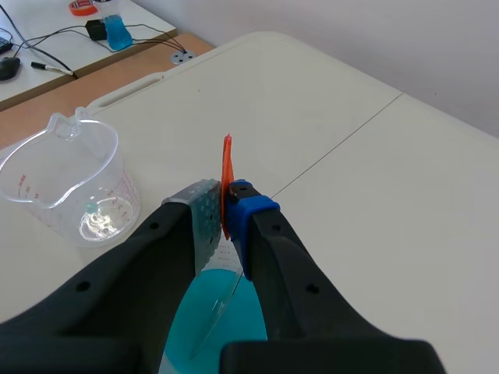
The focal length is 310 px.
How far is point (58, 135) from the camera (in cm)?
26.8
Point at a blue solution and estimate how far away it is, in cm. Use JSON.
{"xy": [242, 321], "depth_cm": 22.3}
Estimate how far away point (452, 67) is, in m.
0.471
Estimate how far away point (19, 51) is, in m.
0.885
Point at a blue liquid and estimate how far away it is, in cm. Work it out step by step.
Position in the image: (118, 35)
Endpoints: (107, 35), (126, 28)
Apparent size = sqrt((126 - 107)**2 + (35 - 28)**2) = 20 px
True size ~ 5.8 cm
Distance = focal length * true size / apparent size = 310 * 5.8 / 20 = 89.9 cm
